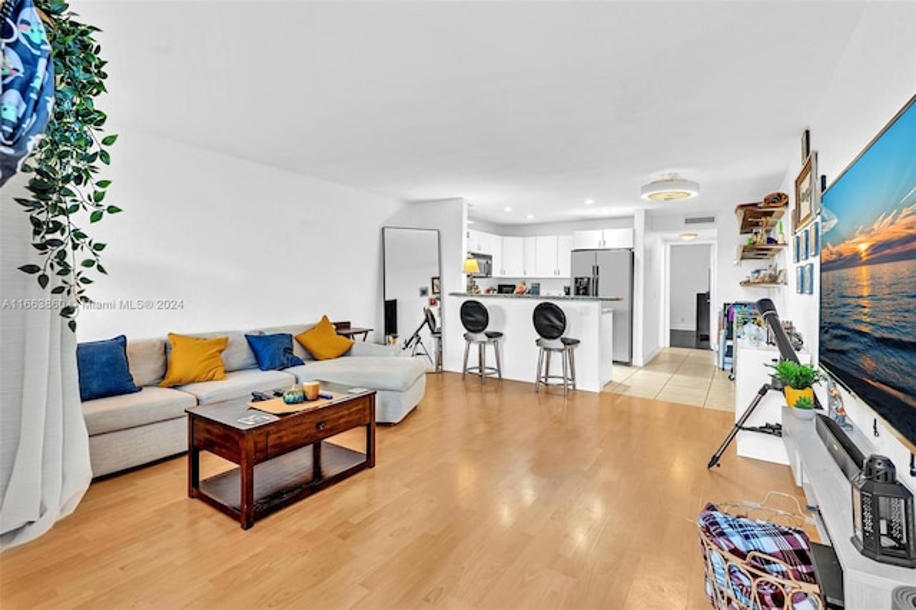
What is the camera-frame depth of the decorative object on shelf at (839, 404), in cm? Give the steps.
Edges: (829, 379), (846, 430)
True size parallel to the image plane ≈ 25.5 cm
Size in the image = √((846 − 829)² + (430 − 379)²) = 54 px
Focal length ≈ 450 px
Depth = focal length × true size ÷ size in the image = 450 × 25.5 ÷ 54 = 212.5 cm
